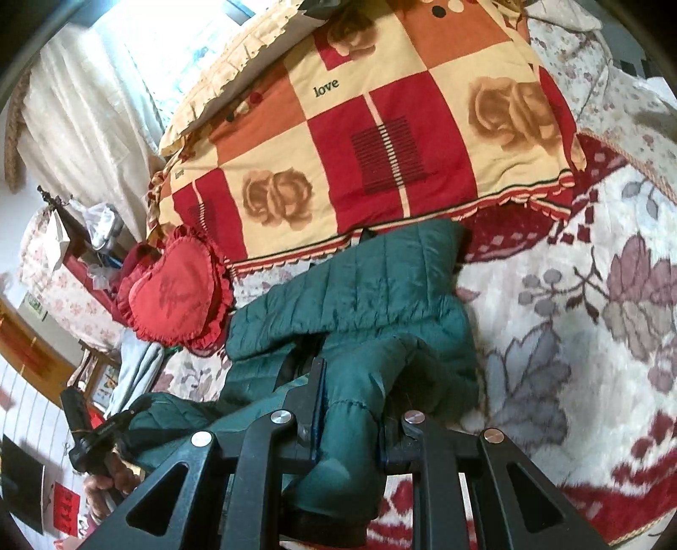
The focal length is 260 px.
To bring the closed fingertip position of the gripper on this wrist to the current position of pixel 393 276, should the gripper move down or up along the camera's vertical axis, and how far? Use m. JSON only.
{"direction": "up", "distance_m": 0.064}

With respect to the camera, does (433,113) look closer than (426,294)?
No

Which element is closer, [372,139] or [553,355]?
[553,355]

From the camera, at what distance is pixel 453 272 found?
0.355m

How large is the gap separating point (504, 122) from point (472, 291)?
297 millimetres

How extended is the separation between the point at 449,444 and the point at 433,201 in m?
0.428

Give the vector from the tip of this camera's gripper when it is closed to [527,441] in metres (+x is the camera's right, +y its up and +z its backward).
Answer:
(0.160, -0.087, -0.028)

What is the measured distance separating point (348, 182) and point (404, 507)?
1.670 feet

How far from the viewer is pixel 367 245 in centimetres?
39.6

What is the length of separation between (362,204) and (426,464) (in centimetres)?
46.4

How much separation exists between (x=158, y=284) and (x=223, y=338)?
0.283 meters

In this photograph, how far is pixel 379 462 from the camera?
0.072 meters

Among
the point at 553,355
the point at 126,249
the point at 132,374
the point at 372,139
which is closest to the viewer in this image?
the point at 553,355

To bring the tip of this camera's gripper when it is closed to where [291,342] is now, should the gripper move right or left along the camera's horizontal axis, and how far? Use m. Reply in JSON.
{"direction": "left", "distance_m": 0.074}

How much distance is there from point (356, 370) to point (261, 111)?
22.70 inches

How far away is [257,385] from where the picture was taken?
374 millimetres

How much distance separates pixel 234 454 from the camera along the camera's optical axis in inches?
2.55

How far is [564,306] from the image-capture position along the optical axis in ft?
0.689

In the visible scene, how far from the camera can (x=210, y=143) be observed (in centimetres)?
50.8

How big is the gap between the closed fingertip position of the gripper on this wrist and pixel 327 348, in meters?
0.226

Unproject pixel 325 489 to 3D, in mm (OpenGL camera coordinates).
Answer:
(-5, -59, -65)

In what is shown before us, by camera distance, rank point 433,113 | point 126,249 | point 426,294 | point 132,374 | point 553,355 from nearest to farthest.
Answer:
point 553,355 → point 426,294 → point 433,113 → point 132,374 → point 126,249

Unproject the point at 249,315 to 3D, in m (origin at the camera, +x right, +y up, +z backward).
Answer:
(-0.171, -0.032, -0.466)

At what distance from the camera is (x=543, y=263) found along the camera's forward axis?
0.264m

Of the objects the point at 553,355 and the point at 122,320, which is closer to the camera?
the point at 553,355

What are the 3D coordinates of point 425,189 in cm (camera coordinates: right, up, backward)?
(14.7, 19.0, -40.9)

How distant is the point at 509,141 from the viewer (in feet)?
0.989
